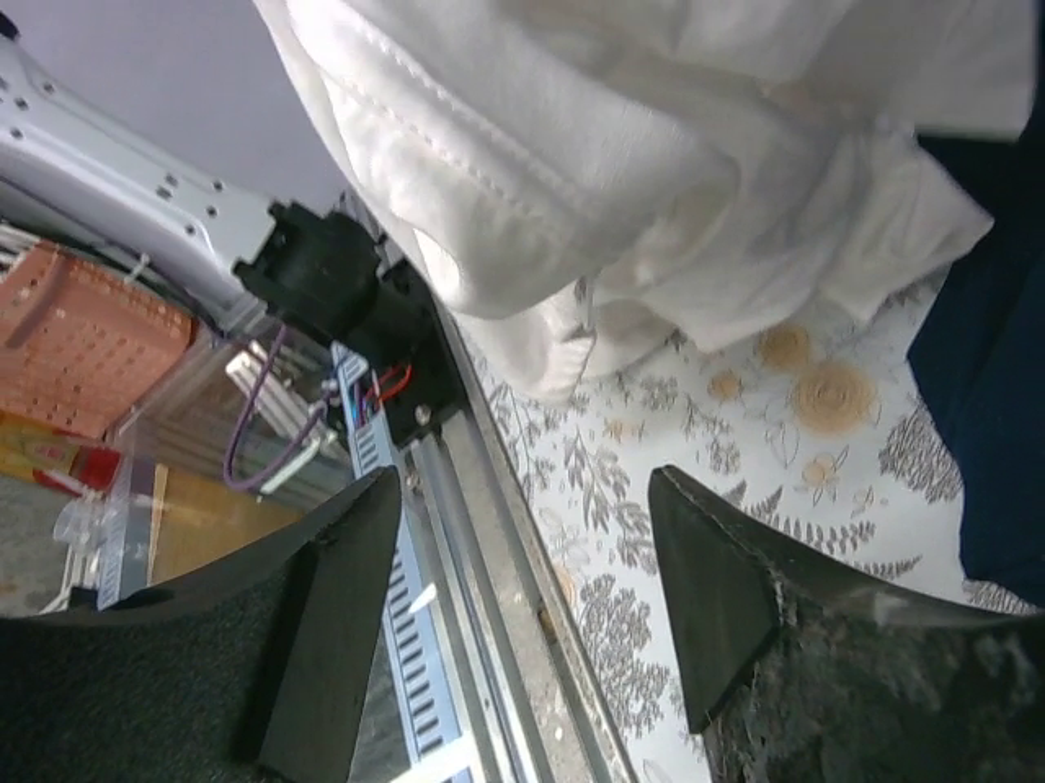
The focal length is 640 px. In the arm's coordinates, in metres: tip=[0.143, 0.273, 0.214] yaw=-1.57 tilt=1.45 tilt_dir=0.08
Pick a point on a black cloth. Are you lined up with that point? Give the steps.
Black cloth: at (977, 349)
Where the gripper would land if lowered straight down: (778, 633)
Gap right in the picture ≈ 0.114 m
Gap up in the picture ≈ 0.103 m
Picture right, in the arm's axes = (cos(yaw), sin(yaw)) = (cos(-1.57), sin(-1.57)) = (0.001, -1.000)
Picture up, in the arm's axes = (-sin(yaw), cos(yaw)) = (1.000, 0.001)
Move = gap right * picture right + gap up * picture up = 0.114 * (0.001, -1.000) + 0.103 * (1.000, 0.001) = (0.103, -0.114) m
New position = tip + move = (0.143, 0.273) + (0.103, -0.114) = (0.246, 0.159) m
Distance to move = sqrt(0.103^2 + (-0.114)^2) = 0.154 m
Lined up (within 0.02 m)? 0.154 >= 0.02, so no
